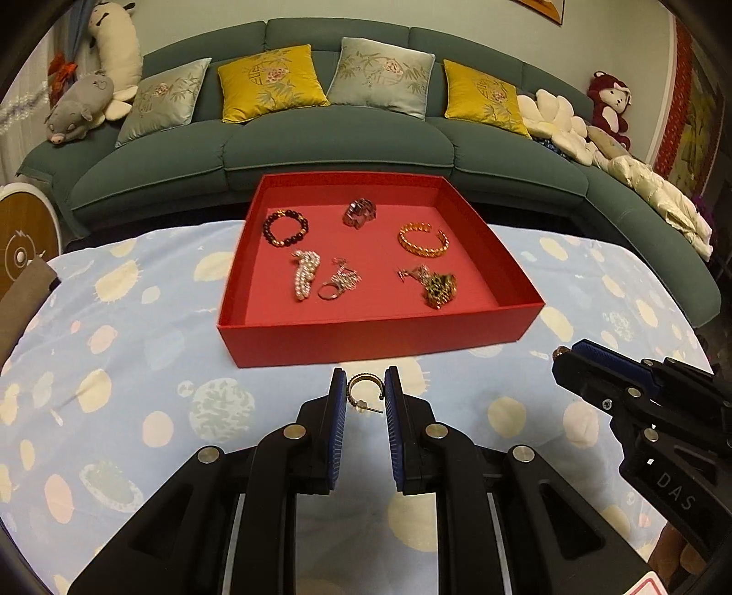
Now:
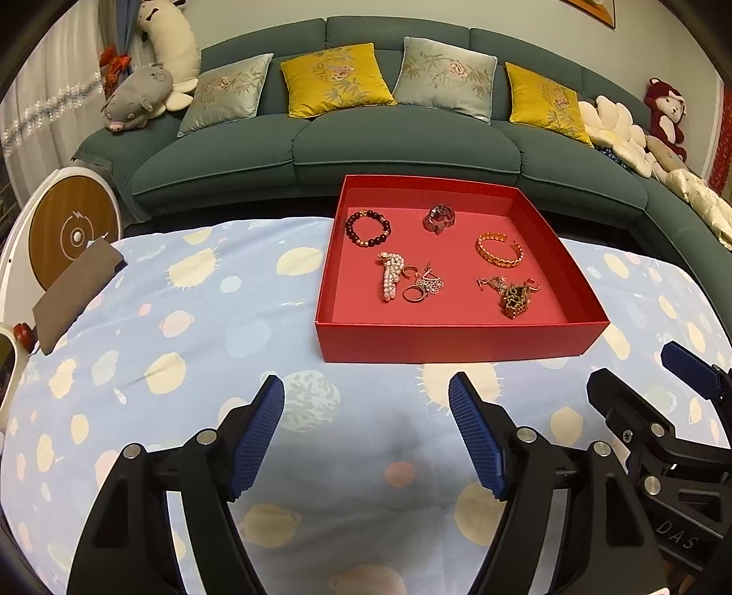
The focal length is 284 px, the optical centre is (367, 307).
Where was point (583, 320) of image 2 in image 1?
[516, 303]
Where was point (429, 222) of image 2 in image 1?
[349, 217]
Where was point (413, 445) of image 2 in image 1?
hidden
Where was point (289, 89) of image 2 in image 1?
[224, 94]
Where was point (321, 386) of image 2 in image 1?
[236, 393]
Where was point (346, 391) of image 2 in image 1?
[260, 396]
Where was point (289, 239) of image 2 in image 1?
[207, 245]
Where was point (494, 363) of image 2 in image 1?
[418, 356]
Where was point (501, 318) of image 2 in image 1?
[424, 309]
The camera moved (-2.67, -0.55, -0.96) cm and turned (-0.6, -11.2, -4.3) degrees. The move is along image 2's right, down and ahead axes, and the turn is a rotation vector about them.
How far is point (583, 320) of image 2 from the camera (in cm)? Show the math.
In image 1: (516, 303)
Lens distortion: too large to triangulate
Estimated depth ≈ 21.2 cm
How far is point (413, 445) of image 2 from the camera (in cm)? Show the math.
In image 1: hidden, so can't triangulate
Estimated depth ≈ 17.4 cm
